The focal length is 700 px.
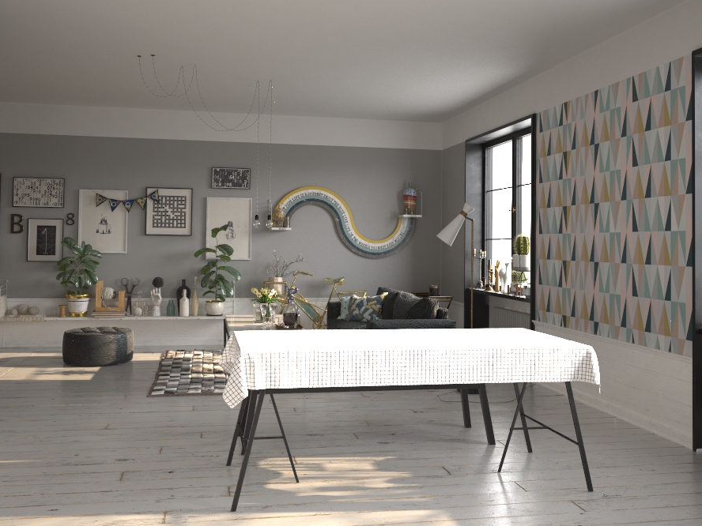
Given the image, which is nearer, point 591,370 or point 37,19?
point 591,370

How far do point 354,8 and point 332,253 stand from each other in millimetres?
4713

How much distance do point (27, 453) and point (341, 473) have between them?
195 cm

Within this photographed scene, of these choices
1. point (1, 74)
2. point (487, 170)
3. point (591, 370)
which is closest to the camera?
point (591, 370)

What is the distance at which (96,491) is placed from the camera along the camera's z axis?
3.70 metres

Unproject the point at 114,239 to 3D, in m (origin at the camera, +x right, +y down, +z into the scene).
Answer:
(-2.97, -0.29, 8.69)

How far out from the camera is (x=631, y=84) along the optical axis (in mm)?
5332

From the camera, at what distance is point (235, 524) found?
3.32m

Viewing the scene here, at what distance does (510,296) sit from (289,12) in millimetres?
3916

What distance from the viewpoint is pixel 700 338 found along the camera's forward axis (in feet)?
15.2

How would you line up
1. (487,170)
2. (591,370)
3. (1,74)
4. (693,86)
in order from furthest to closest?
(487,170)
(1,74)
(693,86)
(591,370)

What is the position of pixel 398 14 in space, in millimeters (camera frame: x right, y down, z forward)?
(351, -1819, 5033)

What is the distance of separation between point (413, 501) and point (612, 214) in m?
3.07

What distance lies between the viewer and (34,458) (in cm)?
422

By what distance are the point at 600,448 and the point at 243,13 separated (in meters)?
3.90

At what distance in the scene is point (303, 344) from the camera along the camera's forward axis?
3.67 meters

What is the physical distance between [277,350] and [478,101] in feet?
18.1

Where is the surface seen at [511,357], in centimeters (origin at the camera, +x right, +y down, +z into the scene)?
(84, 49, 370)

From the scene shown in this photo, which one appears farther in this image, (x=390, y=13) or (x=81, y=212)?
(x=81, y=212)

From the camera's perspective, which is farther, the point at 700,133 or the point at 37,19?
the point at 37,19

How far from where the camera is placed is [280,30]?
5431 mm

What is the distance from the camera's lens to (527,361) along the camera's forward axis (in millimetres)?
3716

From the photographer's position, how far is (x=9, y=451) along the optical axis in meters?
4.35
